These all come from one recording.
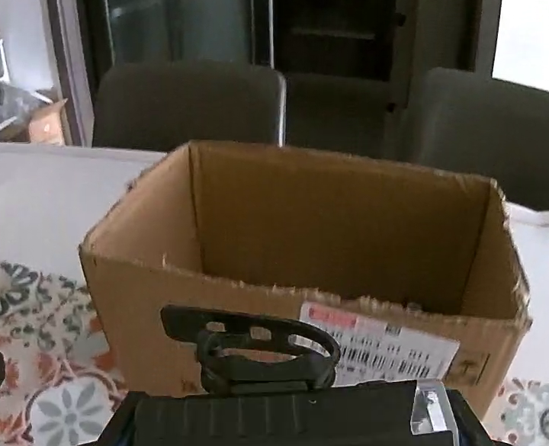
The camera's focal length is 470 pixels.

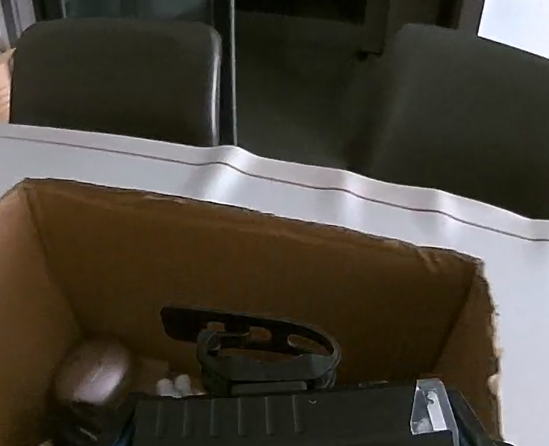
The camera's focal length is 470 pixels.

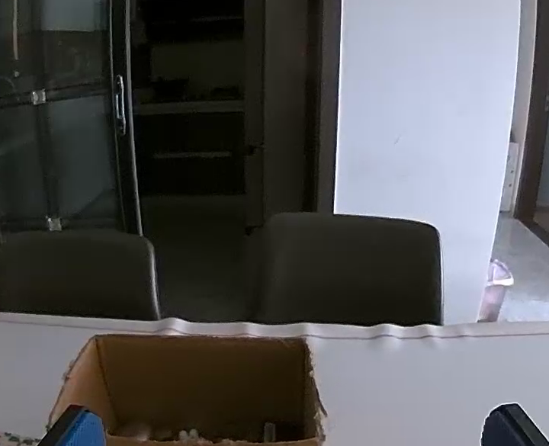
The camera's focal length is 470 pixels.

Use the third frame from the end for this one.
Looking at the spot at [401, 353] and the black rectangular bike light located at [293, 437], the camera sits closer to the black rectangular bike light located at [293, 437].
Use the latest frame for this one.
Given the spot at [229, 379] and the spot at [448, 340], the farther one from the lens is the spot at [448, 340].
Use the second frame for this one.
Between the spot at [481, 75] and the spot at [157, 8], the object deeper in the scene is the spot at [157, 8].
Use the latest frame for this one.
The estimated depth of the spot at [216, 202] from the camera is 144.2 inches.
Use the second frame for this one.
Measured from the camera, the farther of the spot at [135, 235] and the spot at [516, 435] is the spot at [516, 435].
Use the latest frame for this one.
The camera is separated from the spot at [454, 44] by 54.8 inches.
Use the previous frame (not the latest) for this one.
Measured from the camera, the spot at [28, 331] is 9.8 inches away.
